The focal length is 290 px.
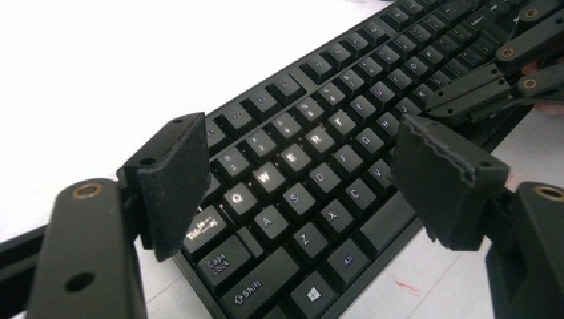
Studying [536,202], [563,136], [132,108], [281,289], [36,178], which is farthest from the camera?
[563,136]

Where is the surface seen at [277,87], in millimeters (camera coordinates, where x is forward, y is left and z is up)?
(180, 2, 45)

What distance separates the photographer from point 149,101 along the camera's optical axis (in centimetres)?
19.2

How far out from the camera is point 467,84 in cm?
16.0

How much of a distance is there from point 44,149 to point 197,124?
13.1cm

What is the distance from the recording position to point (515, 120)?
0.194m

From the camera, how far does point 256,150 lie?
0.159m

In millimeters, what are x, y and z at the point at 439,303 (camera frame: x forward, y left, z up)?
(153, -85, -78)

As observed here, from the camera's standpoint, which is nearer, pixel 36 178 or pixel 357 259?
pixel 357 259

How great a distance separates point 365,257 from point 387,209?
1.15 inches

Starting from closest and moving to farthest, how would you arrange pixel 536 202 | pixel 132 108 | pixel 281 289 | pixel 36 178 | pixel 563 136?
pixel 536 202 < pixel 281 289 < pixel 36 178 < pixel 132 108 < pixel 563 136

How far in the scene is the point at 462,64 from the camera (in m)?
0.207

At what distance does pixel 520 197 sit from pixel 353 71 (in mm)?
142

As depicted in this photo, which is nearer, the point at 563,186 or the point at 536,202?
the point at 536,202

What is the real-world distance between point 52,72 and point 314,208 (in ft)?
0.651

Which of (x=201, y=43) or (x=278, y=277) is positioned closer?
(x=278, y=277)

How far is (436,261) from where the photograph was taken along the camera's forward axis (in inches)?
6.42

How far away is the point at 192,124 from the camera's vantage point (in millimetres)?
100

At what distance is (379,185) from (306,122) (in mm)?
55

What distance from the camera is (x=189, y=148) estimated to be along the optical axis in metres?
0.095

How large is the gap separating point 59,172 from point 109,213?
0.133 metres

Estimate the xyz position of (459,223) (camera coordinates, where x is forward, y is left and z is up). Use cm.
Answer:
(7.7, -4.8, -1.8)

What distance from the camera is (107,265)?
54mm
